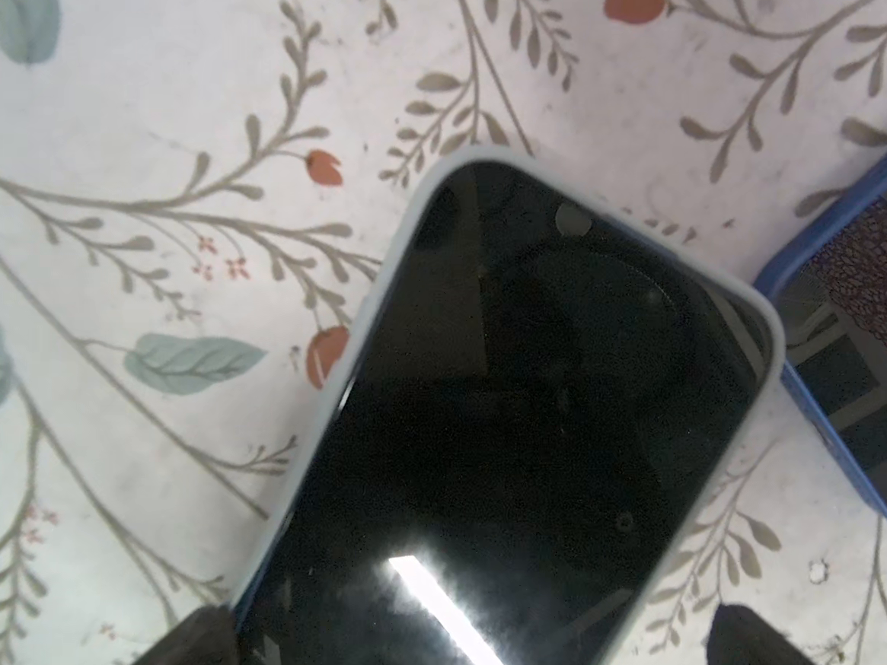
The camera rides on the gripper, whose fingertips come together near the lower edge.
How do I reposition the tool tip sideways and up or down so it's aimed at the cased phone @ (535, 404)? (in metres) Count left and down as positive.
[-0.012, -0.037]
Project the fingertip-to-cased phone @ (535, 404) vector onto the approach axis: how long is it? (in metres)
0.016
